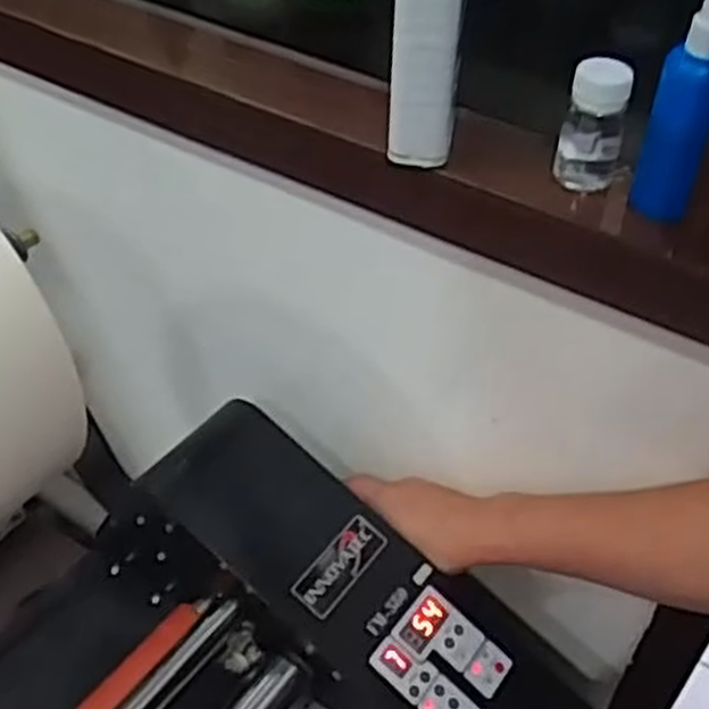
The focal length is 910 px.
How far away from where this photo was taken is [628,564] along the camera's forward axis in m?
0.579

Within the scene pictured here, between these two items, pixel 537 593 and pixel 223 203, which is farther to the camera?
pixel 537 593

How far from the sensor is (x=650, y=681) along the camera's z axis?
0.753m

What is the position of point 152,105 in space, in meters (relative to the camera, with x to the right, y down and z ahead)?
(-0.148, -0.183, 0.665)

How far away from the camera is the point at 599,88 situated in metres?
0.487

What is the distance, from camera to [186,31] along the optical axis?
26.60 inches

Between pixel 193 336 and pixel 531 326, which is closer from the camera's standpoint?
pixel 531 326

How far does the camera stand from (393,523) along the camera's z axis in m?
0.703

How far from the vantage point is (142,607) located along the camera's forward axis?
2.409 feet

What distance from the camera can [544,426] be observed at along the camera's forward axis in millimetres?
648

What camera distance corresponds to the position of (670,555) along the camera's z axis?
1.824ft

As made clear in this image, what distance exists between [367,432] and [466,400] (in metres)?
0.112

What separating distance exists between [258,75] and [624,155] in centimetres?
25.5

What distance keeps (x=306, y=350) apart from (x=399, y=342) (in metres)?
0.099

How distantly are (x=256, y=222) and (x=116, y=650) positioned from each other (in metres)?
0.344

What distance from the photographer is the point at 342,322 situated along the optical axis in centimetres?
70.0

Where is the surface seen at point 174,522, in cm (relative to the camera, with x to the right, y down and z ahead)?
(-12.7, 11.8, 64.8)

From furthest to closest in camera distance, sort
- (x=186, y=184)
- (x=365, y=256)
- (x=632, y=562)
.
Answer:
(x=186, y=184), (x=365, y=256), (x=632, y=562)

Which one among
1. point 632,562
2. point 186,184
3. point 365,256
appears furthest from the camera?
point 186,184

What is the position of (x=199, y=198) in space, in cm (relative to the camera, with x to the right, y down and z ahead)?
(-12.0, -12.1, 70.5)

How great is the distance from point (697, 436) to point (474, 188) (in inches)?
8.41

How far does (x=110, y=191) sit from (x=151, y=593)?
0.336 meters

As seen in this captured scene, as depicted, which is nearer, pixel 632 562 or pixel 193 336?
pixel 632 562
